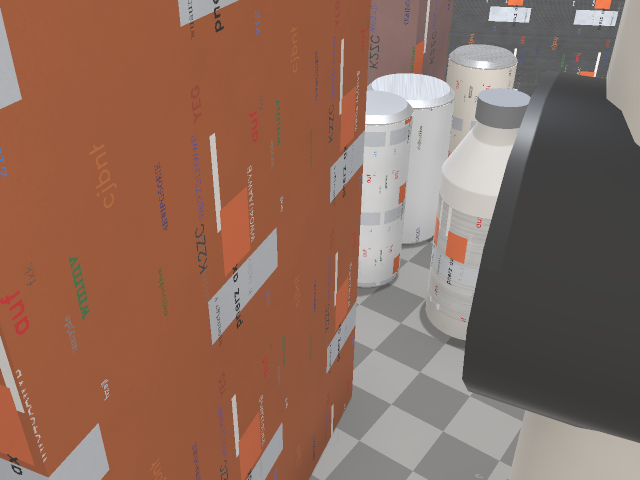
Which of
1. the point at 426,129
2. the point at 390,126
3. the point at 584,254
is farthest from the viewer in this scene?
the point at 426,129

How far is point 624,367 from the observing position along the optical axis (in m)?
0.151

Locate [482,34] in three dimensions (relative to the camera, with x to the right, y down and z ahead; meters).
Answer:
(0.634, -0.802, 2.656)

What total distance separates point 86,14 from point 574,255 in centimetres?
11.3

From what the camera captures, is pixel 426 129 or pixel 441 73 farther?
pixel 441 73

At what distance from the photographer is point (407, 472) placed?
36.0cm

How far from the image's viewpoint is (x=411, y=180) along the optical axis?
1.672 feet

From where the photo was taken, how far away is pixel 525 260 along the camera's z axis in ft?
0.505

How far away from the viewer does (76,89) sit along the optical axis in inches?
5.20

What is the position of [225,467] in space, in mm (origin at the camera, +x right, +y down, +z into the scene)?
(-34, 82, 245)

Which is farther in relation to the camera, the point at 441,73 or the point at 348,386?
the point at 441,73

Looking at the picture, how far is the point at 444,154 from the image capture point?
0.513 m

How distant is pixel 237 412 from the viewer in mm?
244

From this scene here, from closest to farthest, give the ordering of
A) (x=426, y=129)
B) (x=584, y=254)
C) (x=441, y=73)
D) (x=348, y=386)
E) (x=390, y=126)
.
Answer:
1. (x=584, y=254)
2. (x=348, y=386)
3. (x=390, y=126)
4. (x=426, y=129)
5. (x=441, y=73)

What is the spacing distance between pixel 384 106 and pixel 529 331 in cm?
29.9

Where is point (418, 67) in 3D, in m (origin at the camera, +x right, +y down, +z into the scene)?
(0.081, -0.141, 0.558)

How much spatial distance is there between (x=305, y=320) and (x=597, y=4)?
8.687 feet

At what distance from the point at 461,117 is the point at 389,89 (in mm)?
77

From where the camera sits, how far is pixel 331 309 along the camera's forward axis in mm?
326

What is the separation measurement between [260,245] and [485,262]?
93 millimetres

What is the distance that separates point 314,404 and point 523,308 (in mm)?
195

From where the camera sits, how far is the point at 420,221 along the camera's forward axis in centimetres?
53.2
